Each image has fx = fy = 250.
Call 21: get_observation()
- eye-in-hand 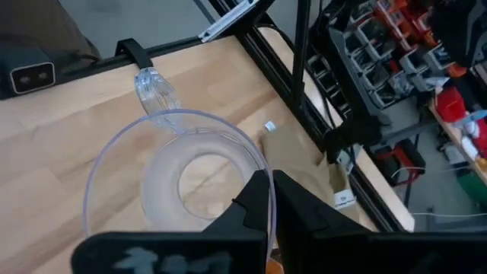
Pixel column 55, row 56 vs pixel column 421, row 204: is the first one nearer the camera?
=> yes
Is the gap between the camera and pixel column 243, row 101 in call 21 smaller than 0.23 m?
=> no
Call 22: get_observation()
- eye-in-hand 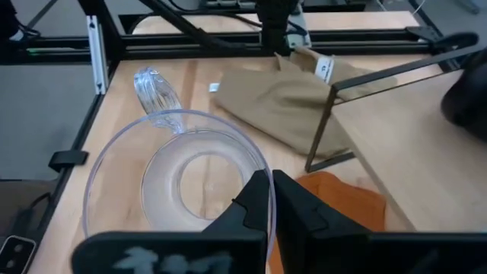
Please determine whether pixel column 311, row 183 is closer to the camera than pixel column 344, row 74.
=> yes
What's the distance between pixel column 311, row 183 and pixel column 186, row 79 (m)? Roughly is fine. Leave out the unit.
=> 0.3
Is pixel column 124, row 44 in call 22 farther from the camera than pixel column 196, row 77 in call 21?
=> yes
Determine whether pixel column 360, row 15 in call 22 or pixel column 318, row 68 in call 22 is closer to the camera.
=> pixel column 318, row 68 in call 22
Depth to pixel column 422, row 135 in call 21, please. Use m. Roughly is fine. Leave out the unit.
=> 3.6
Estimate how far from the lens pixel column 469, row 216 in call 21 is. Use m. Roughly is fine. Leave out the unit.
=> 2.6
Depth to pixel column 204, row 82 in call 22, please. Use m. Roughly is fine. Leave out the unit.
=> 0.5
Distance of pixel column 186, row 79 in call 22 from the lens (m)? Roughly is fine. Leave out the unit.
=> 0.5
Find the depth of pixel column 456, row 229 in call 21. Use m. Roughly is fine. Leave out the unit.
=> 2.5
